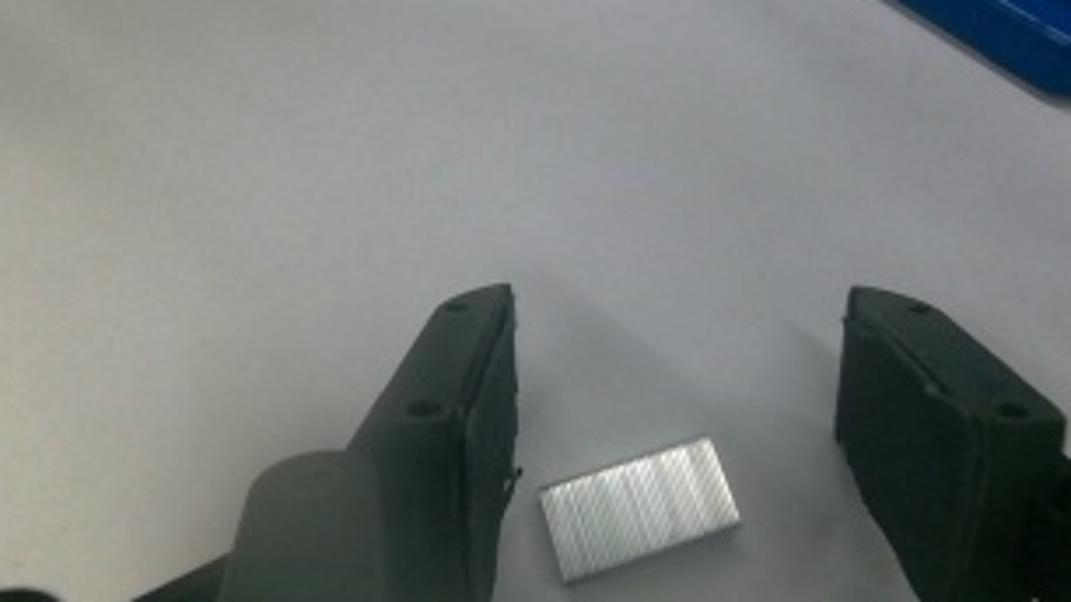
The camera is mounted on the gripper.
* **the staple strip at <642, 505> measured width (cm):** 1.3
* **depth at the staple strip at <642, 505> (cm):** 10.7
